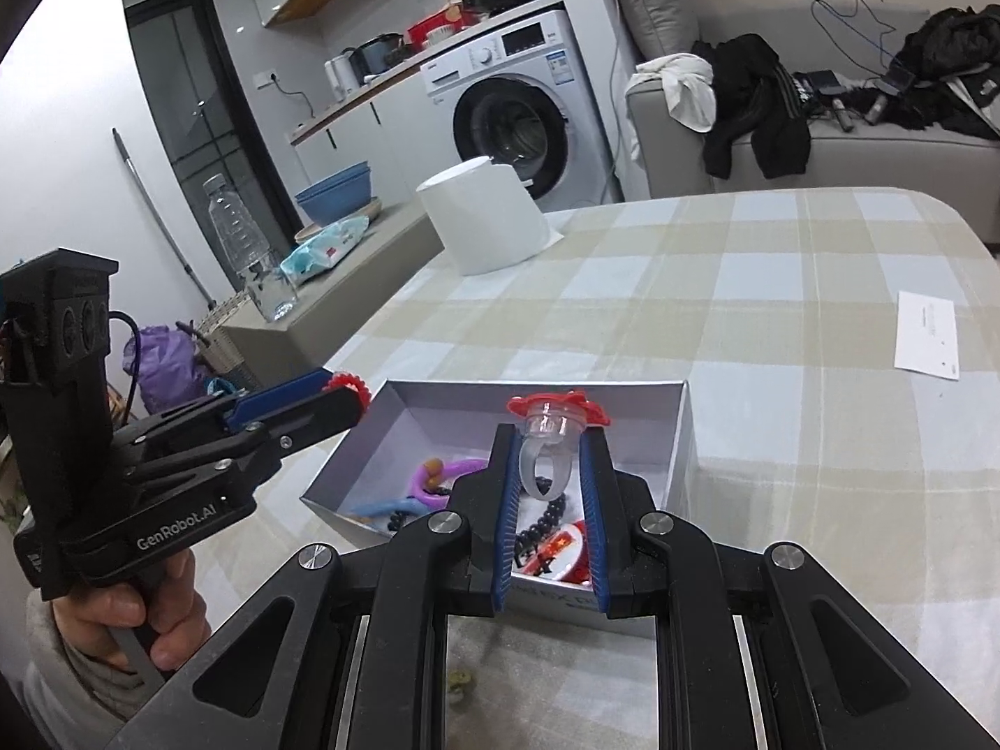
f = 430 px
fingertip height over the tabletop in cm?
9.8
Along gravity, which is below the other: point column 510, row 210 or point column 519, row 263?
point column 519, row 263
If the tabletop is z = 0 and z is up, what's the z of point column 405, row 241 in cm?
3.4
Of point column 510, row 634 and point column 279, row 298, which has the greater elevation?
point column 279, row 298
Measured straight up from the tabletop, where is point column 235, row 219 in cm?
19.6
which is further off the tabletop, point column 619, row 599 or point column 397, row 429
point column 619, row 599
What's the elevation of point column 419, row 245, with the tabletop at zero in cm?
1.6
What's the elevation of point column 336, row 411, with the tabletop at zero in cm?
11.2
